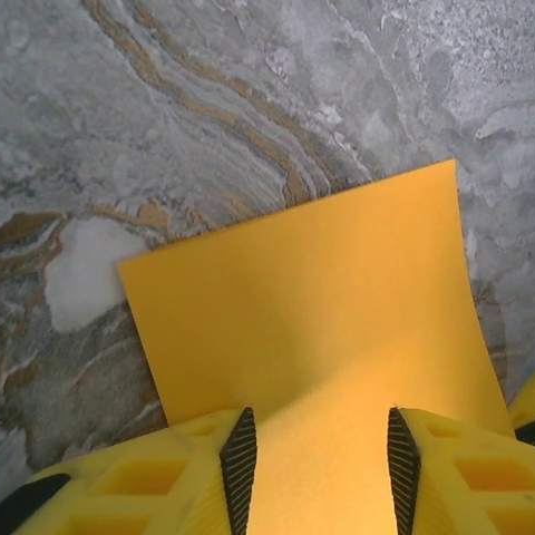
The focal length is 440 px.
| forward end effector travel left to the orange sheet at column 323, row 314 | 0.02 metres. |
